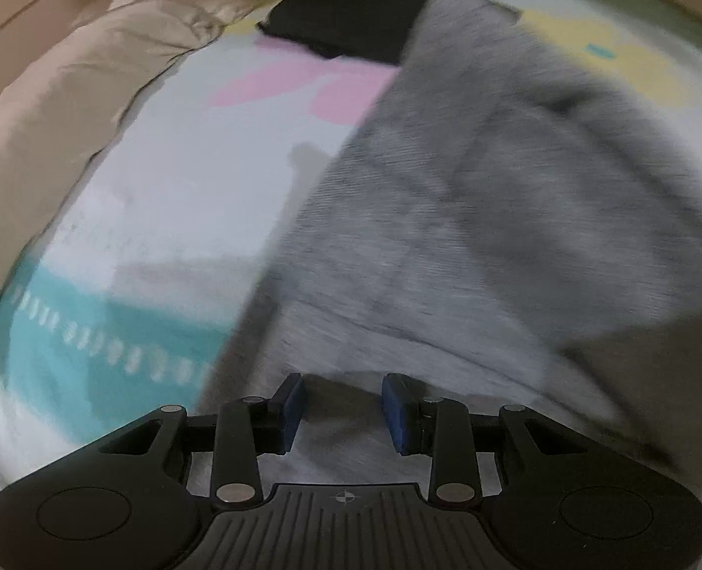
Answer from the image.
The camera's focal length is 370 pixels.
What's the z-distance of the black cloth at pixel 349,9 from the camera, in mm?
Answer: About 337 millimeters.
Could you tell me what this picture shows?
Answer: A black two-fingered gripper is held over a grey piece of fabric lying on a colourful patterned sheet, with a beige fabric item and a black item nearby.
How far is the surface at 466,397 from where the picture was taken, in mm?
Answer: About 149 millimeters.
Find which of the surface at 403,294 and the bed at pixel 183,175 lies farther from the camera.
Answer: The bed at pixel 183,175.
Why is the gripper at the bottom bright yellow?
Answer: It isn't yellow; it's black.
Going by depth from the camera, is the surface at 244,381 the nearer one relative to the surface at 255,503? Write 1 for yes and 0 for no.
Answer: 0
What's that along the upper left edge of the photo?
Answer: A beige, puffy fabric item
